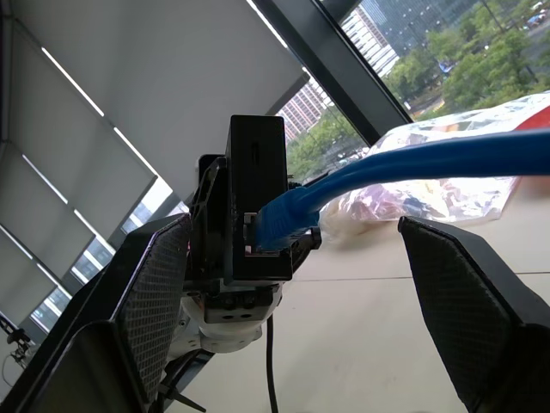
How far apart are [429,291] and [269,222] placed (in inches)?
1.87

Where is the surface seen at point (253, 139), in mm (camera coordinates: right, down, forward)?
(-6, -26, 133)

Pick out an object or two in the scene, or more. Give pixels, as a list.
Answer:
- blue Ethernet cable (412,163)

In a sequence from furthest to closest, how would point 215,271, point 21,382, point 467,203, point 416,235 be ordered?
point 467,203
point 215,271
point 416,235
point 21,382

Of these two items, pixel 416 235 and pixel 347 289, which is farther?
pixel 347 289

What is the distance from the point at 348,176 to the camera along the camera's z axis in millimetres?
78

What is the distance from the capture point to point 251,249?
0.395 feet

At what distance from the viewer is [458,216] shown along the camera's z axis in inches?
16.57

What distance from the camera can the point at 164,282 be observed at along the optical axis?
0.077m

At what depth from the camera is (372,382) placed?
0.309 m

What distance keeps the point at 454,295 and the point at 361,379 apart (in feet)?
0.952

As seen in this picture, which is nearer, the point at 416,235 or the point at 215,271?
the point at 416,235

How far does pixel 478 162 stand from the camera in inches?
2.28

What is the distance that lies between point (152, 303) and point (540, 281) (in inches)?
12.67

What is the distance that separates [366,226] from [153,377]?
1.744 feet

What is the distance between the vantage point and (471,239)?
7.6 centimetres

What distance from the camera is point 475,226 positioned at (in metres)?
0.399

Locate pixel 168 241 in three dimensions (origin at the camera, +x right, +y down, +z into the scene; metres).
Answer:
(-0.024, 0.008, 0.082)
